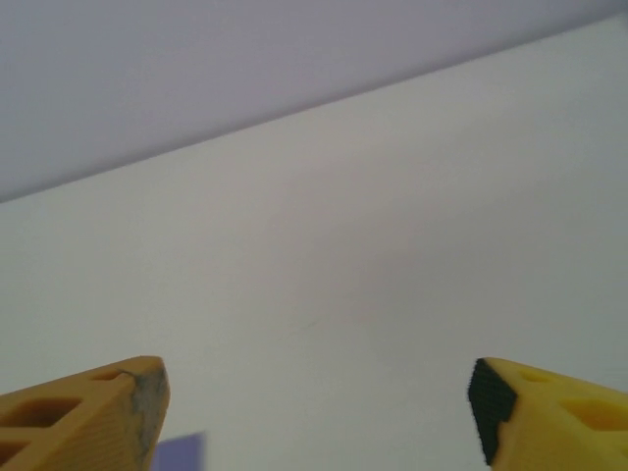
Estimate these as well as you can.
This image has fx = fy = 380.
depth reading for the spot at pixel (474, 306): 10.3 in
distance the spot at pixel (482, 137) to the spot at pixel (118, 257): 14.7 in
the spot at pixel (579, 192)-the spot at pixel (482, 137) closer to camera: the spot at pixel (579, 192)
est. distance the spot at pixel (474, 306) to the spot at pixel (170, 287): 10.0 in
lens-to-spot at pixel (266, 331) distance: 11.5 in
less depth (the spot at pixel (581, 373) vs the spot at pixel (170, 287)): the spot at pixel (581, 373)
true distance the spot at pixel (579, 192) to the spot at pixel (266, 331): 10.3 in
